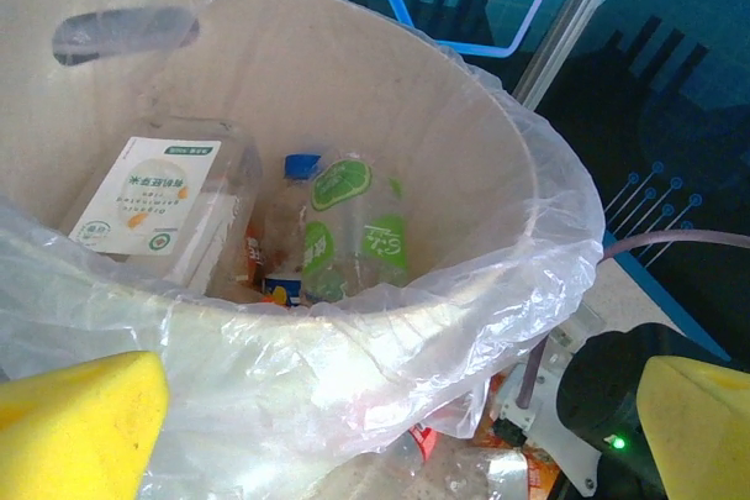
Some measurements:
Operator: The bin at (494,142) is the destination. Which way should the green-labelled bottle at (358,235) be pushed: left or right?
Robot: Right
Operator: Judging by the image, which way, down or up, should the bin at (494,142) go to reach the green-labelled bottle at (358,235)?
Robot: Down
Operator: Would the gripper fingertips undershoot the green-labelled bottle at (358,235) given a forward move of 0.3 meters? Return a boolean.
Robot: False
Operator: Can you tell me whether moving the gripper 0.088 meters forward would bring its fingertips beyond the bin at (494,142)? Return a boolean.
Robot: False
